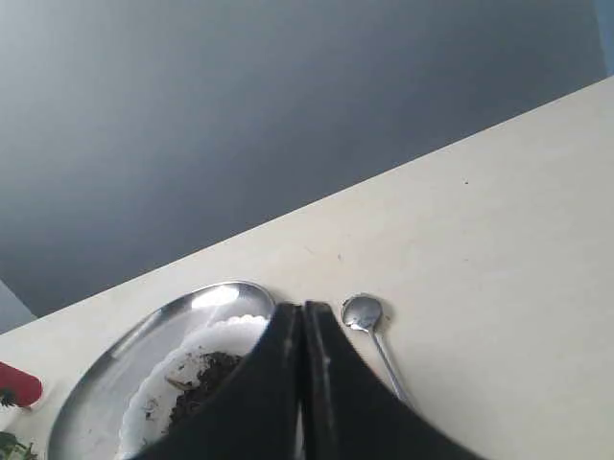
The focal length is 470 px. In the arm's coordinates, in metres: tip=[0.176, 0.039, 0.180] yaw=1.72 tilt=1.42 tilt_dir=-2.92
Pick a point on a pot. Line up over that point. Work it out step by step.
Pot: pixel (192, 378)
Going straight down, the gripper lands: below the image
Offset right in the image ≈ -0.172 m
Offset up in the image ≈ 0.173 m
Image right, in the arm's axes = (cos(yaw), sin(yaw)) = (cos(1.72), sin(1.72)) = (-0.149, 0.989)
Image up, in the arm's axes = (-sin(yaw), cos(yaw)) = (-0.989, -0.149)
Move = offset right × image right + offset up × image up = -0.172 × (-0.149, 0.989) + 0.173 × (-0.989, -0.149) = (-0.145, -0.196) m
Goal = tip + move = (0.176, 0.039) + (-0.145, -0.196) = (0.031, -0.157) m
Distance to move = √((-0.145)² + (-0.196)²) = 0.244 m
Already lined up (within 0.02 m)? 0.244 ≥ 0.02, so no
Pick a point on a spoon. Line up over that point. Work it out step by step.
Spoon: pixel (369, 326)
Going straight down, the gripper lands: below the image
Offset right in the image ≈ -0.039 m
Offset up in the image ≈ 0.226 m
Image right, in the arm's axes = (cos(yaw), sin(yaw)) = (cos(1.72), sin(1.72)) = (-0.149, 0.989)
Image up, in the arm's axes = (-sin(yaw), cos(yaw)) = (-0.989, -0.149)
Move = offset right × image right + offset up × image up = -0.039 × (-0.149, 0.989) + 0.226 × (-0.989, -0.149) = (-0.218, -0.072) m
Goal = tip + move = (0.176, 0.039) + (-0.218, -0.072) = (-0.042, -0.033) m
Distance to move = √((-0.218)² + (-0.072)²) = 0.230 m
Already lined up (within 0.02 m)? 0.230 ≥ 0.02, so no
